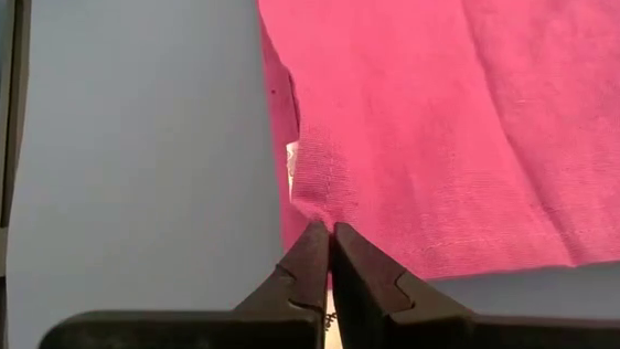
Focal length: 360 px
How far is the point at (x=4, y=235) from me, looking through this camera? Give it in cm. That's 18.0 cm.
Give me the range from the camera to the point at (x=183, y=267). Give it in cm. Close to 17.3 cm.
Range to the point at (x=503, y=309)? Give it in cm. 15.8 cm from the camera.
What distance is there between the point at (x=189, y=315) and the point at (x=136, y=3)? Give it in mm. approx 238 mm
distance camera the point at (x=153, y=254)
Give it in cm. Depth: 17.6 cm.
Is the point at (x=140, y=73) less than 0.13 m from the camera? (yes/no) no
